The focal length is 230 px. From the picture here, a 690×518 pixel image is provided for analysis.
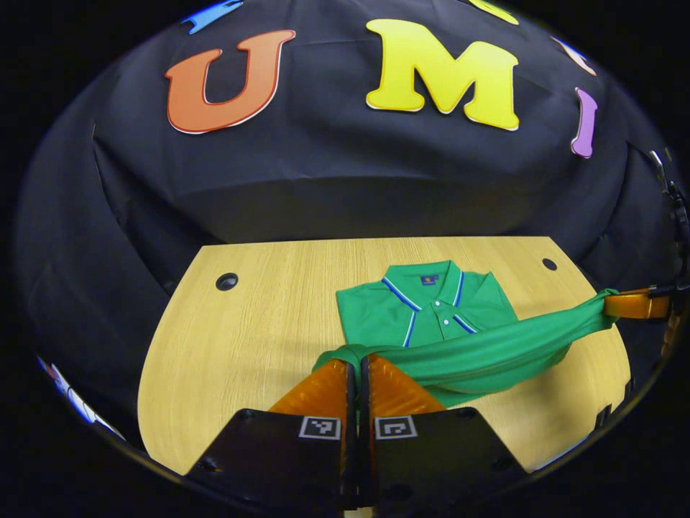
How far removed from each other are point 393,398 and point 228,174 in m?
0.51

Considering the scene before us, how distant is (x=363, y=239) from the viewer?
0.55 metres

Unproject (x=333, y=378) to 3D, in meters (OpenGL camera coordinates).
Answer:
(-0.007, -0.073, -0.108)

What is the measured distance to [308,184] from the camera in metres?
0.45

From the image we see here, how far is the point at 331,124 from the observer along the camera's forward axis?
1.191 ft

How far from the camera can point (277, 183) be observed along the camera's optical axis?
1.449 feet

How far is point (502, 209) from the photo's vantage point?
0.48m

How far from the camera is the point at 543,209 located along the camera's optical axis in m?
0.47

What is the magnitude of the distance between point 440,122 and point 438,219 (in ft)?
0.84

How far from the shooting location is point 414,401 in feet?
0.27

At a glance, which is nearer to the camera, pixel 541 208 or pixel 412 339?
pixel 412 339

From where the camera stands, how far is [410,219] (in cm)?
51.1

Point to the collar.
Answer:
(431, 277)

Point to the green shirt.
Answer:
(431, 316)

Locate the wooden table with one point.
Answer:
(248,345)

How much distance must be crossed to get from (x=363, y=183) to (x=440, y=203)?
18.5 centimetres

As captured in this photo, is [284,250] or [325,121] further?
[284,250]

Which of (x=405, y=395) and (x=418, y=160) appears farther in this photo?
(x=418, y=160)

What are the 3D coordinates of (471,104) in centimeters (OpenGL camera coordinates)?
(24.3, 35.5, -30.7)

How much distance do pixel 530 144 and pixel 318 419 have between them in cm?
64.5
